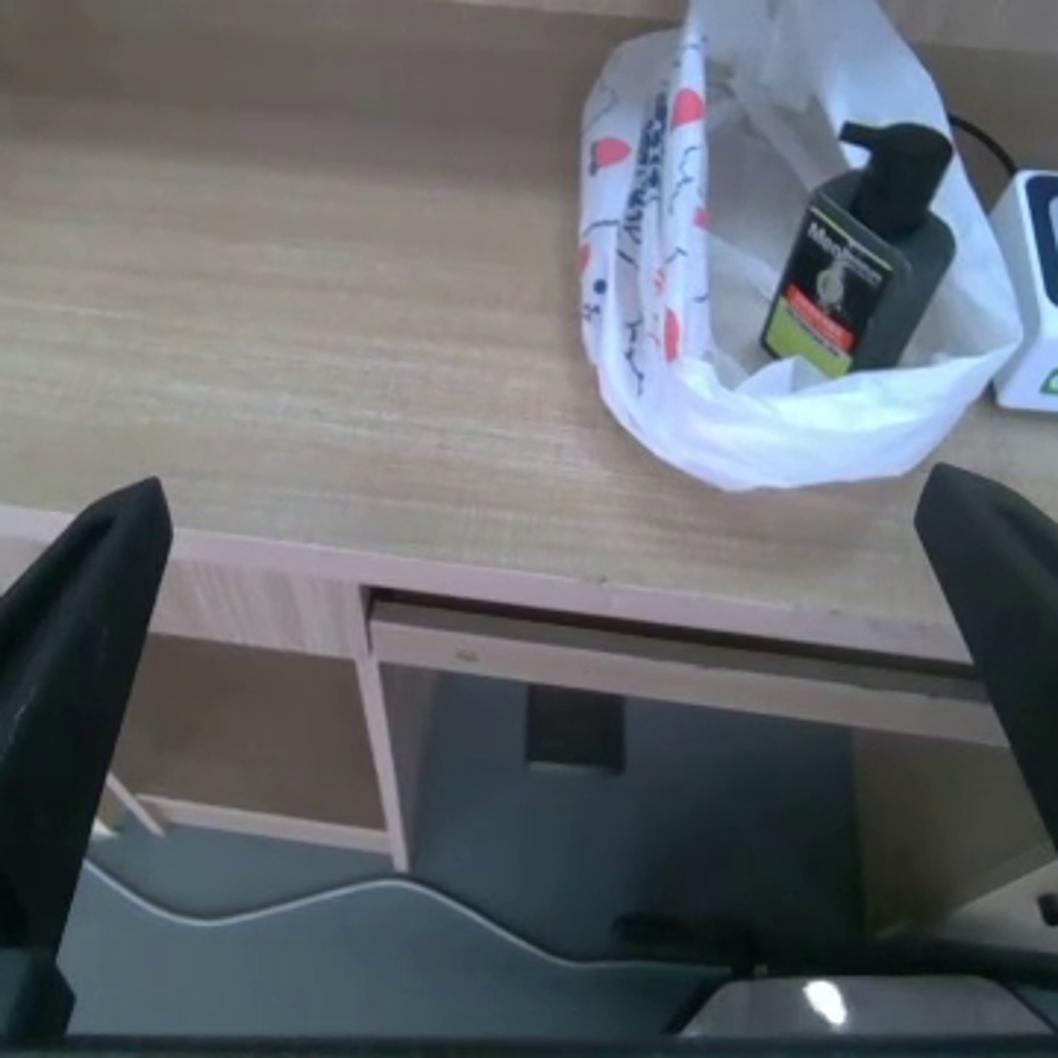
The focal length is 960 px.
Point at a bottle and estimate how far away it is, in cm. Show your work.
Location: (871, 254)
Edge pixels: (803, 224), (941, 275)
Apparent size = √((941 - 803)² + (275 - 224)²) = 147 px
Real size ≈ 6.5 cm
Distance from the camera = focal length × real size / apparent size = 960 × 6.5 / 147 = 42.4 cm
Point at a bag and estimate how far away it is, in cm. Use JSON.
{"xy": [818, 72], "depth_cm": 51.5}
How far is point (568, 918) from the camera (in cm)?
103.3
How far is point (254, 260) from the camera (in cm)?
55.3
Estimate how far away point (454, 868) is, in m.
1.06
